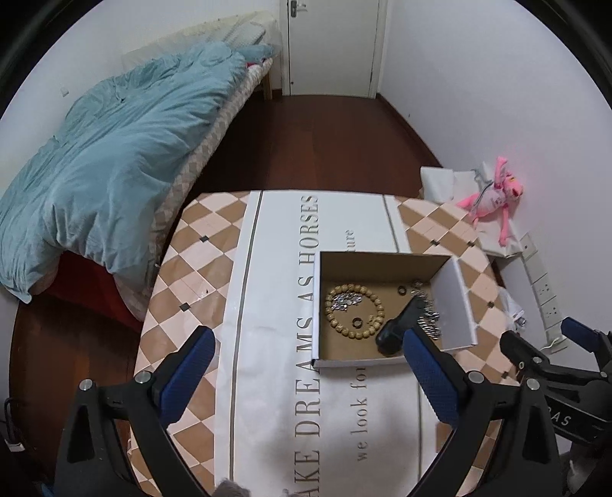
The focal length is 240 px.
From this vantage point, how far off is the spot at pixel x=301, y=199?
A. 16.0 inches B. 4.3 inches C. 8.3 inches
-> A.
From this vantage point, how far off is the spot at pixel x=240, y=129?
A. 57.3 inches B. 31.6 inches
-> A.
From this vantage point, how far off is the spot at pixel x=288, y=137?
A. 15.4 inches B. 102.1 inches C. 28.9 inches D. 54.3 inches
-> D.
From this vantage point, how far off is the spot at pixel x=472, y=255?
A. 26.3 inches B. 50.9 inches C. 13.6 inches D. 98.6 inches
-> C.
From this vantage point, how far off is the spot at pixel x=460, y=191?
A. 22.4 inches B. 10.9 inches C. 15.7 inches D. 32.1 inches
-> D.
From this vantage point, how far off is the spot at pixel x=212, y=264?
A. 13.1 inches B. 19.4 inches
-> A.
